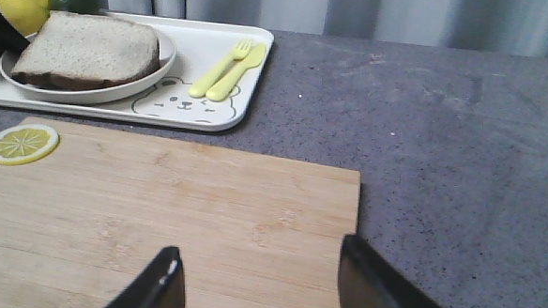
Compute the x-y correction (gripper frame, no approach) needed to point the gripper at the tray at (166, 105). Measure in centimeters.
Go 10.4 cm left and 6.2 cm down.
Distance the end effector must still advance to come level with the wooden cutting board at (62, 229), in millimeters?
That'd be 198 mm.
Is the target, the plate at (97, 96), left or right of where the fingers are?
My answer: left.
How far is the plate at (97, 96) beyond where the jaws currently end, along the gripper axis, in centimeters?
Estimated 37.1 cm.
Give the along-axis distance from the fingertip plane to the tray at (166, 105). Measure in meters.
About 0.392 m.
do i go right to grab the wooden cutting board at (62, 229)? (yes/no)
No
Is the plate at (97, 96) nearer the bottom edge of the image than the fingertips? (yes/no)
No.
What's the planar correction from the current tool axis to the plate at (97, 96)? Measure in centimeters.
You'd move 17.1 cm left and 4.7 cm down.
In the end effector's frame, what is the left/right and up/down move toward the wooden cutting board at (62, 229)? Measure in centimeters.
You'd move 14.6 cm left and 10.3 cm down.
